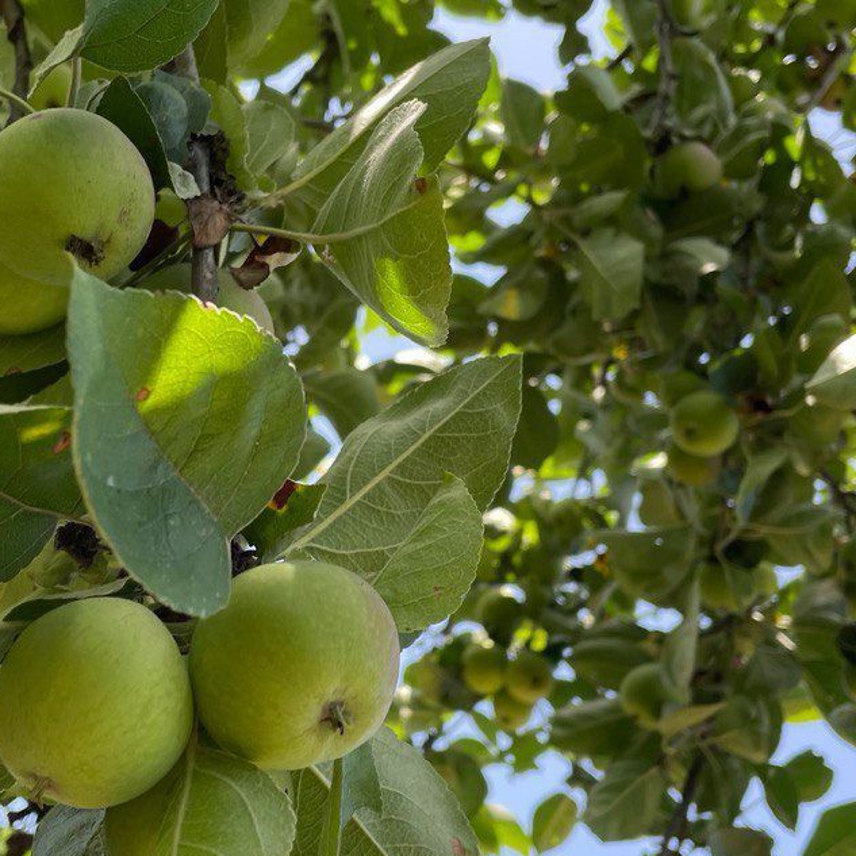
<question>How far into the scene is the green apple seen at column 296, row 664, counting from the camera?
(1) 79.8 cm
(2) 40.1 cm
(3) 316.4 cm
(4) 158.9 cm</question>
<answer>(2) 40.1 cm</answer>
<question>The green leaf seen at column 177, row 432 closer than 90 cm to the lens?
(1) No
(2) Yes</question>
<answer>(2) Yes</answer>
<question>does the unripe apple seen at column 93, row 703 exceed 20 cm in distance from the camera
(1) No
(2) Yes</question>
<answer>(2) Yes</answer>
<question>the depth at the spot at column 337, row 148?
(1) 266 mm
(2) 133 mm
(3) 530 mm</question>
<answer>(3) 530 mm</answer>
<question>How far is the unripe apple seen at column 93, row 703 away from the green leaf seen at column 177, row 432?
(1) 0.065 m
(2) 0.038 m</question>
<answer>(1) 0.065 m</answer>
